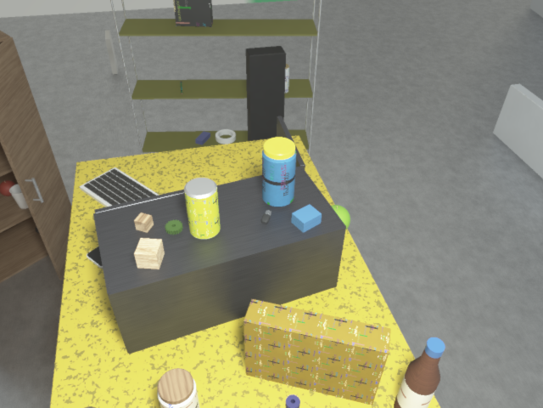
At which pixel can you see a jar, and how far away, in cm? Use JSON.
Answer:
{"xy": [278, 172], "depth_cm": 102.8}

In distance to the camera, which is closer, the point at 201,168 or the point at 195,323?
the point at 195,323

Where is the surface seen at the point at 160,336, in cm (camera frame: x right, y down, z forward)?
(-24.2, 28.8, 104.1)

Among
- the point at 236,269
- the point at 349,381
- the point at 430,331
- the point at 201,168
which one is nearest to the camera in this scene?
the point at 349,381

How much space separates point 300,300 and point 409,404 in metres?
0.36

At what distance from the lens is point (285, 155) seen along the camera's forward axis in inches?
39.56

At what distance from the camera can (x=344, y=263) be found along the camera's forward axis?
124.5 cm

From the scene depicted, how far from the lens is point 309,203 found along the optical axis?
111.2 cm

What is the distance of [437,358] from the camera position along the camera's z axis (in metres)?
0.80

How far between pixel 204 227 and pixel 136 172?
0.63m

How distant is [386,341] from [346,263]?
410 mm

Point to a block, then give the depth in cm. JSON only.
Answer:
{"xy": [149, 253], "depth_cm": 92.7}

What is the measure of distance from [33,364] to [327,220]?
1439mm

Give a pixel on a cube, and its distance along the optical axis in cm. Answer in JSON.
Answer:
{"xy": [143, 222], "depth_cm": 101.8}

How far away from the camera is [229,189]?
1146 millimetres

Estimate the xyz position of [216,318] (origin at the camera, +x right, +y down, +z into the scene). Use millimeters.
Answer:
(-124, 259, 1078)

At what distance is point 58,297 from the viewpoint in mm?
2103

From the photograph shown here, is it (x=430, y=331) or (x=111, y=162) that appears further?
(x=430, y=331)

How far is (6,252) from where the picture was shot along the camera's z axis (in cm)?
228.7

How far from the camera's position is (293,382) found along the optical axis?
974 mm
